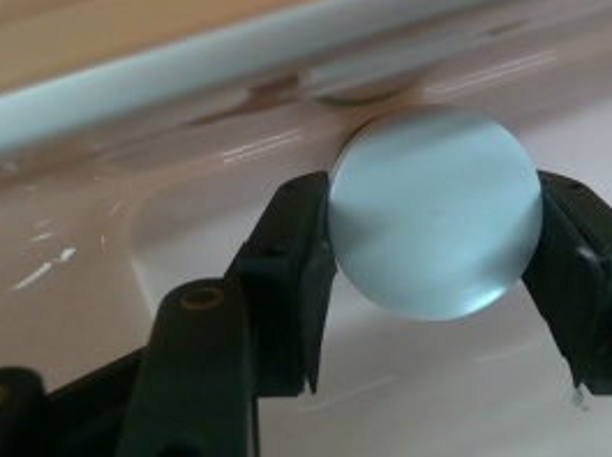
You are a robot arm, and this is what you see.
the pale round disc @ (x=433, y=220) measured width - 0.039 m
